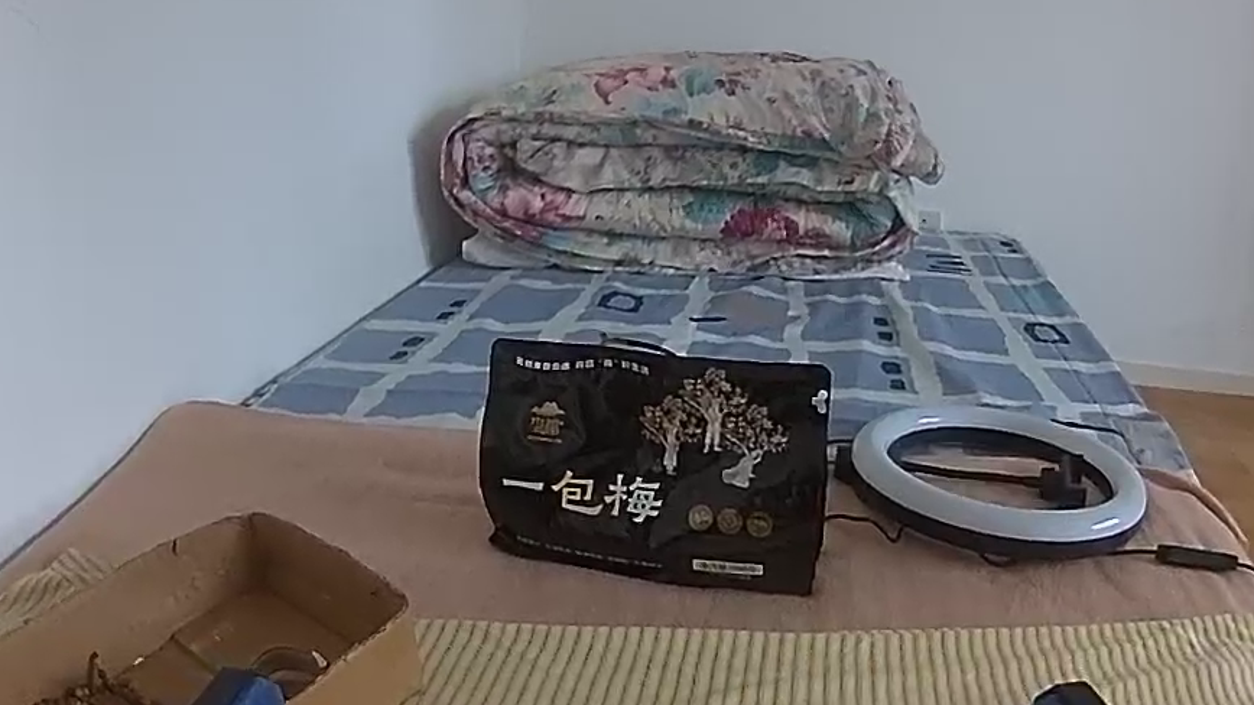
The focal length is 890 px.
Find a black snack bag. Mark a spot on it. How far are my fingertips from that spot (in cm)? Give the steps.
Where the fingertips would meet: at (651, 662), depth ≈ 12.9 cm
Black snack bag: at (656, 477), depth ≈ 59.3 cm
Ahead = object depth - fingertip depth = 59.3 - 12.9 = 46.4 cm
Right of the fingertips ≈ 0.7 cm
Down from the fingertips ≈ 0.3 cm
Straight-line distance = √(ahead² + right² + down²) = √(46.4² + 0.7² + 0.3²) = 46.4 cm
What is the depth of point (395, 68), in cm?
120.9
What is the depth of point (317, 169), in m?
1.041
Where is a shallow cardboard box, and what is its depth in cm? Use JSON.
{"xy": [350, 694], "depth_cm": 43.5}
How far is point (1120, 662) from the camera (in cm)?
49.0
